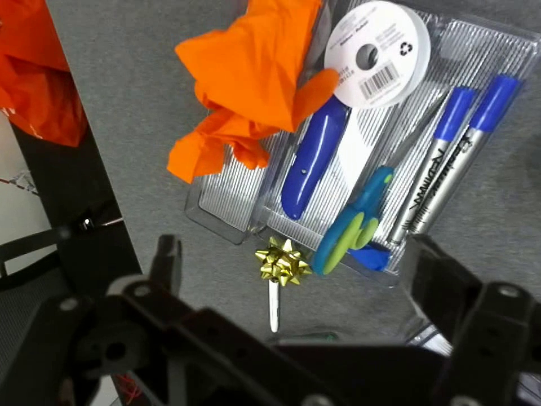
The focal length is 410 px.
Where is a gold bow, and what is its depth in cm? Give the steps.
Position in the image: (282, 263)
Edge pixels: (266, 247), (297, 285)
Apparent span = √((297 - 266)² + (285 - 247)²) = 49 px
Physical span ≈ 6.1 cm
Depth = focal length · physical span / apparent span = 410 · 6.1 / 49 = 51.0 cm
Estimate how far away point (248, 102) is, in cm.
30.5
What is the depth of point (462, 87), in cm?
36.0
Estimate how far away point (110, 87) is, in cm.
57.0
